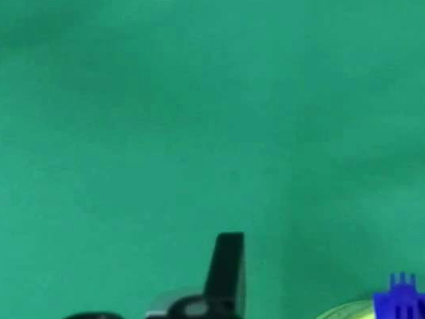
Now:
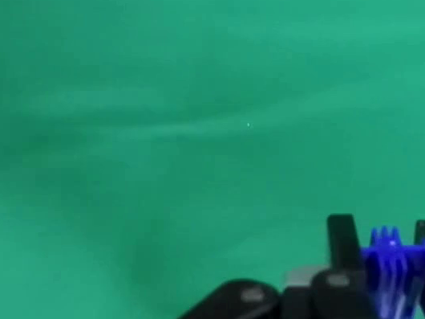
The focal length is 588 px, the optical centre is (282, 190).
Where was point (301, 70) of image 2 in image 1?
out of view
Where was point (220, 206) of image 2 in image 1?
[393, 8]
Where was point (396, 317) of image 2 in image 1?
on the gripper
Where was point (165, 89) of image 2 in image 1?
out of view
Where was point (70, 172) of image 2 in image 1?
[174, 0]
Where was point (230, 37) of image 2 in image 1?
out of view
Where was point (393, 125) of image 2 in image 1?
out of view
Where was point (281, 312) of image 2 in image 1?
on the gripper
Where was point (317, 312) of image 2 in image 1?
on the gripper
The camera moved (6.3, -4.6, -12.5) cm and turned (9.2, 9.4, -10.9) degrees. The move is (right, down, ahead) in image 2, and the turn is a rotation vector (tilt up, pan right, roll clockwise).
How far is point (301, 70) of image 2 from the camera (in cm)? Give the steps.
In image 1: out of view, so can't triangulate
Estimated depth ≈ 48.0 cm
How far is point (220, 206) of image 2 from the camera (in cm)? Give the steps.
In image 1: (393, 8)
Lens distortion: small
With the camera's turn undone = (393, 8) rotated by (-9.2, -9.4, 10.9) degrees = (315, 123)
Disparity in x = 315 - 220 = 95 px
Pixels from centre = 315 - 282 = 33 px
Depth = (focal length * move right - pixels from centre * move ahead) / disparity = (588 * 6.3 - 33 * (-12.5)) / 95 = (3704.4 - (-412.5)) / 95 = 4116.9 / 95 = 43.3 cm
